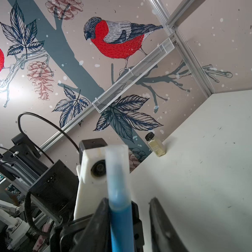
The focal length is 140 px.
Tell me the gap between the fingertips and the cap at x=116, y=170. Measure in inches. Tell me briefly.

About 0.9 in from the cap at x=116, y=170.

